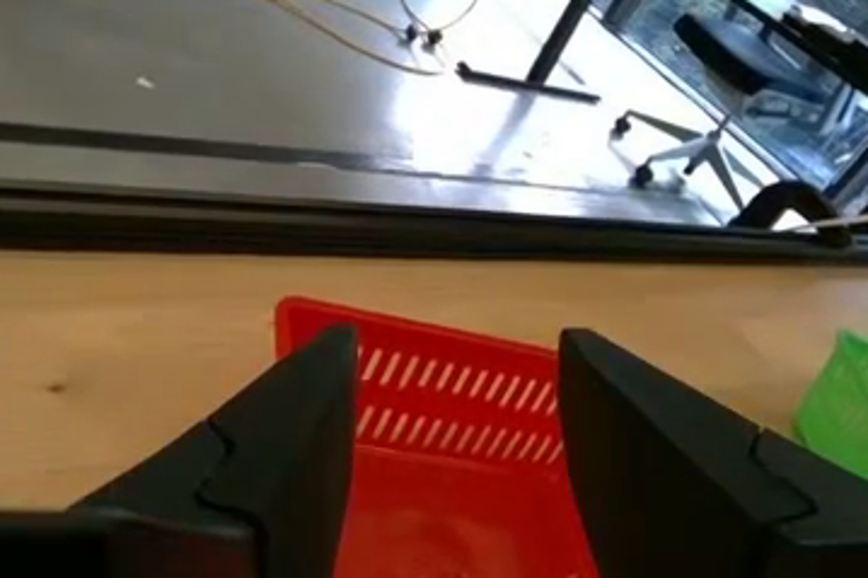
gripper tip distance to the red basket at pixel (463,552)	19 cm
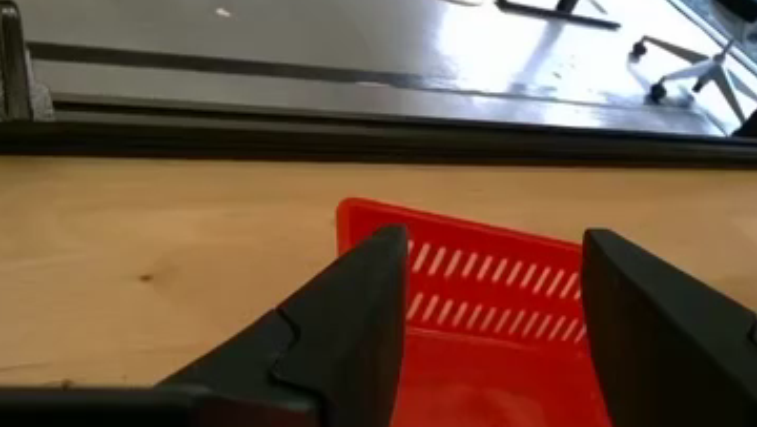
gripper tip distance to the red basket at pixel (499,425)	19 cm
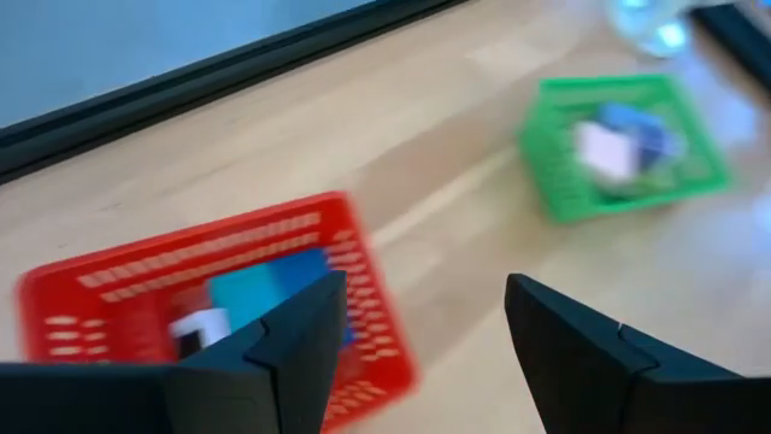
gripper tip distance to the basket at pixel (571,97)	28 cm
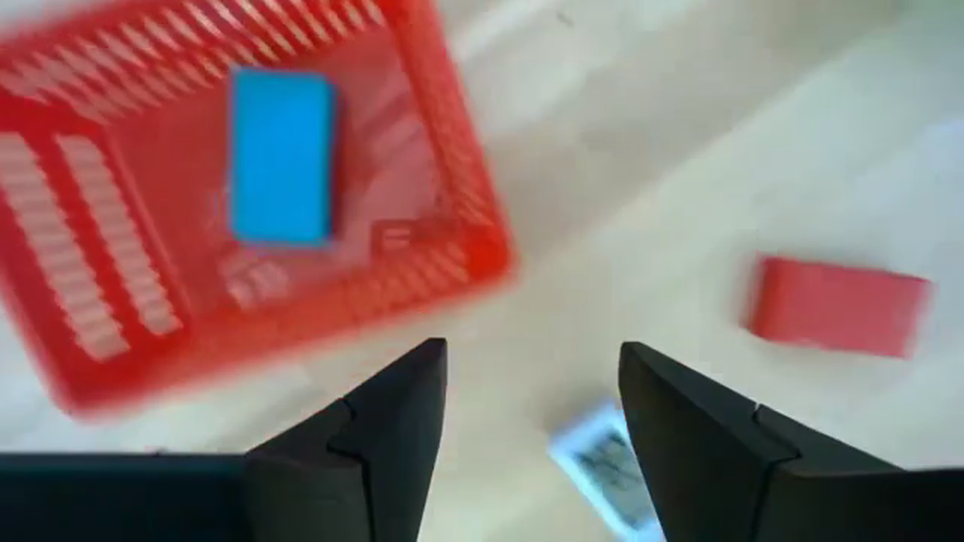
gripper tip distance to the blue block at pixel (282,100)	14 cm
